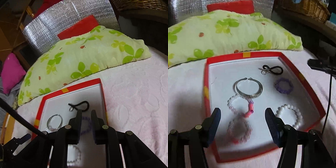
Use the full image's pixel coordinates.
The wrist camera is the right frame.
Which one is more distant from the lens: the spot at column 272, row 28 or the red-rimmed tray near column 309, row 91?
spot at column 272, row 28

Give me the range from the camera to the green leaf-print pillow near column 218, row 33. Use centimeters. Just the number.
27.0

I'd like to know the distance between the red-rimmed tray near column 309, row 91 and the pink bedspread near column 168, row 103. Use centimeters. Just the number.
38.7

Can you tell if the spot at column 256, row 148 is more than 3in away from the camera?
Yes.

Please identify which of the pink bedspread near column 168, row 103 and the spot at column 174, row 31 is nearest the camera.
pink bedspread near column 168, row 103

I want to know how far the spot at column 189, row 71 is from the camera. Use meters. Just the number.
0.239

